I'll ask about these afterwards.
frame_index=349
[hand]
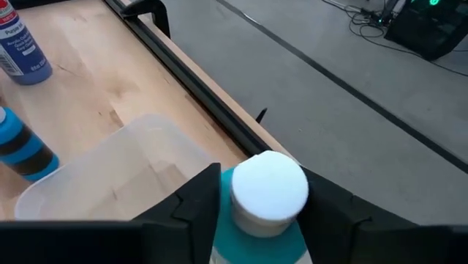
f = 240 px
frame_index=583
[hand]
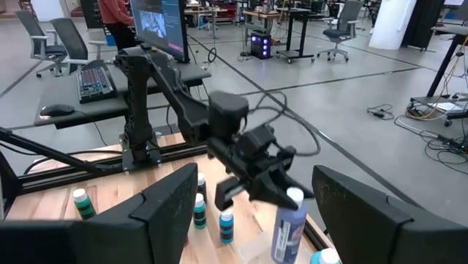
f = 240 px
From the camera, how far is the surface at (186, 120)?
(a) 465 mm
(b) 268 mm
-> (a)
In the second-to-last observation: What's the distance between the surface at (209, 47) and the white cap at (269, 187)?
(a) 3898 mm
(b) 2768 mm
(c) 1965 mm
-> (c)
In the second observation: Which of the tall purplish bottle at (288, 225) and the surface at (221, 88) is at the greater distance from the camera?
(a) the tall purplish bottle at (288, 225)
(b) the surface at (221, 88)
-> (b)
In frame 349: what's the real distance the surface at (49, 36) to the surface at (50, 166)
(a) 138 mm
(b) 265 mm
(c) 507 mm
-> (b)
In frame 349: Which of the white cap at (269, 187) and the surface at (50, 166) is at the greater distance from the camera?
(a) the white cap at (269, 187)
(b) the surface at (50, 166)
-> (b)
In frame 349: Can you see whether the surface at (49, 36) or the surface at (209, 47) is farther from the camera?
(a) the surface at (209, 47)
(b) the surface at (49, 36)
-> (a)
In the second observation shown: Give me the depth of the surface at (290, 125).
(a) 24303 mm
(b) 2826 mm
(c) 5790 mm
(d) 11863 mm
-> (b)
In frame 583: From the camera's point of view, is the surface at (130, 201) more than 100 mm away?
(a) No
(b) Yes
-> (a)
